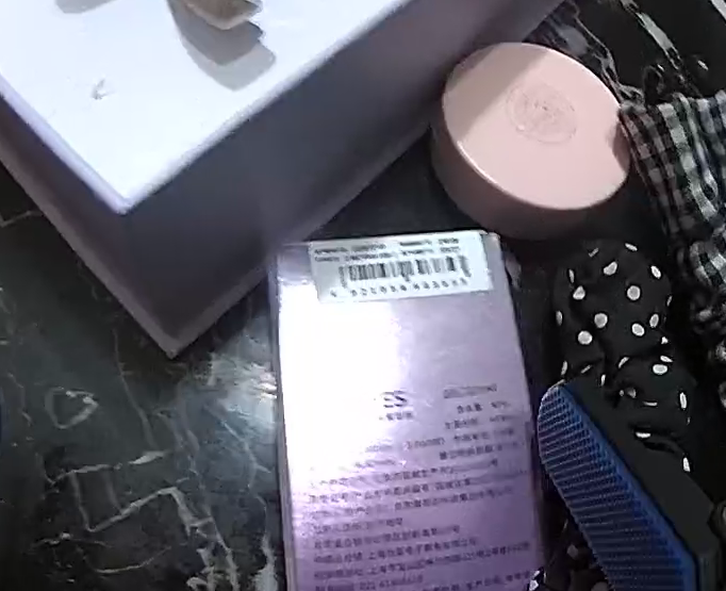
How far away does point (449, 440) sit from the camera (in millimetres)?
123

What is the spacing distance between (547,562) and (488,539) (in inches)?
0.51

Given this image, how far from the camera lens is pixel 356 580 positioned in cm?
11.1

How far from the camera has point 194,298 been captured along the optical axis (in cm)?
12.7

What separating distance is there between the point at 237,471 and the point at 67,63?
118mm

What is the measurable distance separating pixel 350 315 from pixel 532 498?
0.169ft

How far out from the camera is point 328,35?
17.3cm

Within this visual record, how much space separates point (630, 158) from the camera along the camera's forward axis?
14.9cm

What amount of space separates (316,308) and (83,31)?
0.109 metres

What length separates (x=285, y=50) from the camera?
16.9cm

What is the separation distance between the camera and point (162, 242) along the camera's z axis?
0.100 meters

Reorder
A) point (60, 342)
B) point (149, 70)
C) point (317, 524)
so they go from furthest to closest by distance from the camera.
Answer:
1. point (149, 70)
2. point (60, 342)
3. point (317, 524)

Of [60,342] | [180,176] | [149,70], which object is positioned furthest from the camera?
[149,70]

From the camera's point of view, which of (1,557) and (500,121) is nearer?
(1,557)

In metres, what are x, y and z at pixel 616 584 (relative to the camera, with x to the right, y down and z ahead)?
(0.039, 0.044, 0.086)

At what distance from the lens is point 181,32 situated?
167mm

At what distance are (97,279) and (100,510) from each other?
0.053 metres

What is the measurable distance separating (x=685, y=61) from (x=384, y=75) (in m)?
0.135

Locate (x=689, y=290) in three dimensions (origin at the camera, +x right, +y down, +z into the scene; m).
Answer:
(0.079, 0.001, 0.144)

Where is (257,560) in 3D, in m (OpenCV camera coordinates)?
(-0.020, 0.055, 0.125)

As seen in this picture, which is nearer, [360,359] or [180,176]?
[180,176]

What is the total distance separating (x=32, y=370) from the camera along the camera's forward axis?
132 mm

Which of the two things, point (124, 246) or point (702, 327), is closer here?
point (124, 246)
